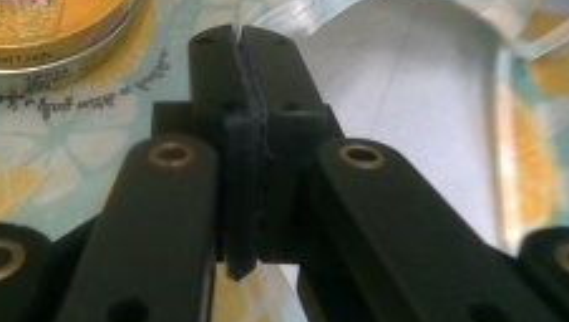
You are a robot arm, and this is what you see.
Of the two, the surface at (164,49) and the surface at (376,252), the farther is the surface at (164,49).
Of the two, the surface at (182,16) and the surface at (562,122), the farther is the surface at (562,122).
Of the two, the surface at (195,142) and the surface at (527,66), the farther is the surface at (527,66).
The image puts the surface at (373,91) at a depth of 18.6 cm.
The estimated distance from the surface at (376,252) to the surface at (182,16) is 12.1 cm.
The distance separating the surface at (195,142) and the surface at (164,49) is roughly 8.4 cm.
